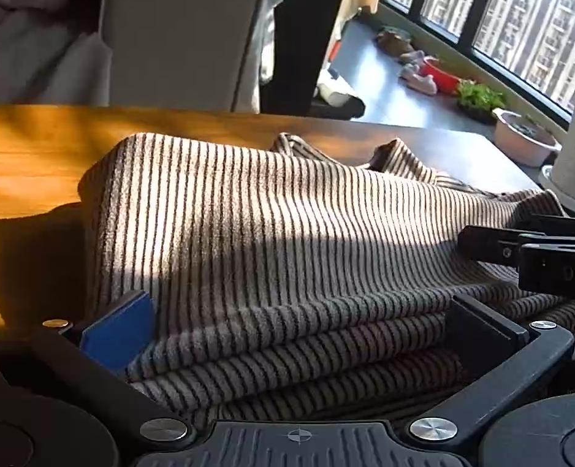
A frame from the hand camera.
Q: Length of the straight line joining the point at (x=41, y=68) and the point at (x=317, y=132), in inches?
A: 18.6
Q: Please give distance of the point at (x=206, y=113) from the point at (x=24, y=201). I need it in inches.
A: 6.2
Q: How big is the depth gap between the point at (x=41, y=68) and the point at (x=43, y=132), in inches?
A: 12.3
